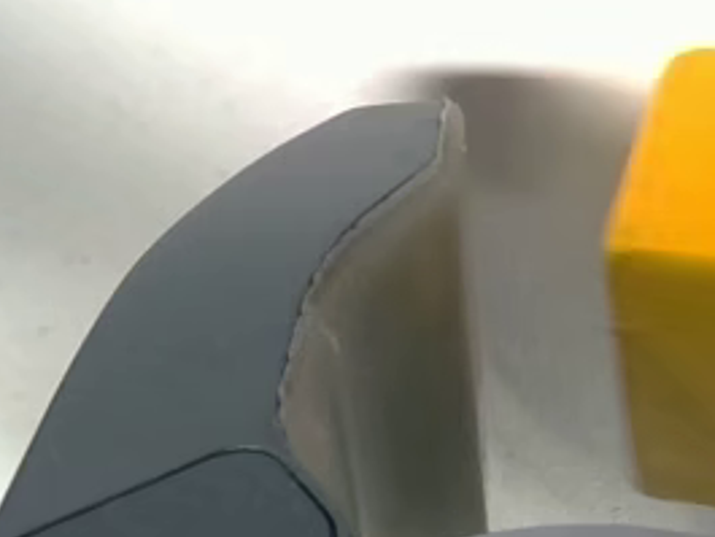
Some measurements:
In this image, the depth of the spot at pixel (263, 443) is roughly 0.08m.
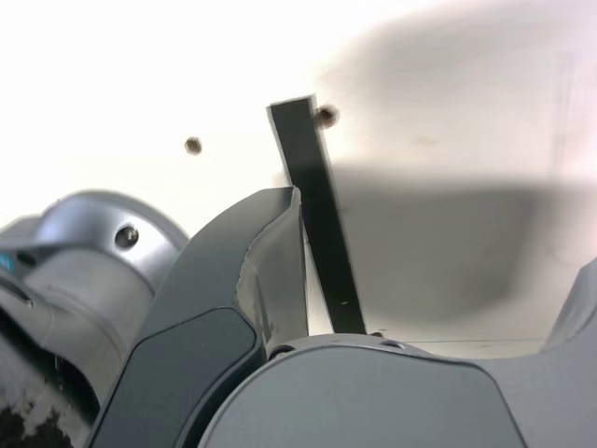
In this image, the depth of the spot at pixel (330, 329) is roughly 0.22m.
